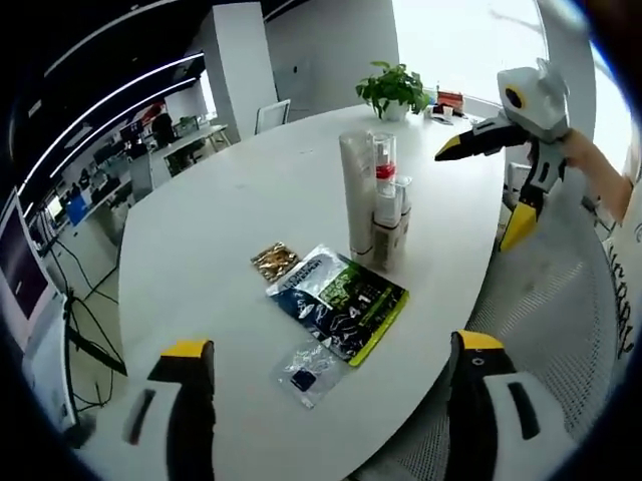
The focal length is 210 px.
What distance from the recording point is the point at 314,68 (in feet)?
7.62

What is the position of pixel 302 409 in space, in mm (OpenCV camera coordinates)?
(-24, 176, 166)

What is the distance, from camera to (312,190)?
1.553ft

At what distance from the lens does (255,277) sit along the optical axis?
0.31m

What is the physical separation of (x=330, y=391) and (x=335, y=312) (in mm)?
98

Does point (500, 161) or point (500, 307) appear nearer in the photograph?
point (500, 307)

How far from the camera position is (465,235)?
1.014 ft

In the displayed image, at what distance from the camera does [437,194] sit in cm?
40.6

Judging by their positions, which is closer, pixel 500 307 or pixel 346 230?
pixel 500 307

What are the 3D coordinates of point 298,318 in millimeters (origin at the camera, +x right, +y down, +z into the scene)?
(-34, 97, 249)

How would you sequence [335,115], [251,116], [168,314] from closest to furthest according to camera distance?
[168,314] → [335,115] → [251,116]

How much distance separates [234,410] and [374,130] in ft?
3.21

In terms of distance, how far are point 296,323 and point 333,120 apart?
110.1 cm

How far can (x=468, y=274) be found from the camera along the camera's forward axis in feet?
0.83

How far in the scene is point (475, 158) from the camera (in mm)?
547

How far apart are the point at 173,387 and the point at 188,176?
2.808 feet

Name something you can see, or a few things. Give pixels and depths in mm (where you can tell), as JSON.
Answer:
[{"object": "white bench", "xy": [231, 230], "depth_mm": 406}, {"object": "clear red-collared bottle", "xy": [385, 180]}, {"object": "potted plant", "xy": [391, 90], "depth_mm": 789}, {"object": "gold packet", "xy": [274, 261], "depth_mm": 328}, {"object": "green-and-black sachet", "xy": [341, 301], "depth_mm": 258}, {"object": "small clear packet", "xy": [309, 371]}]

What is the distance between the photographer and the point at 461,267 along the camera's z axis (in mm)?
266
